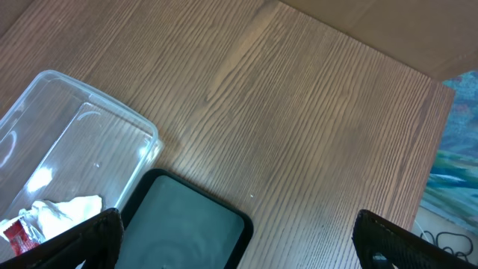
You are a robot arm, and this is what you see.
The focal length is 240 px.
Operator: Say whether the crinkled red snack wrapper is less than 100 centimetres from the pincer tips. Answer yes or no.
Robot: yes
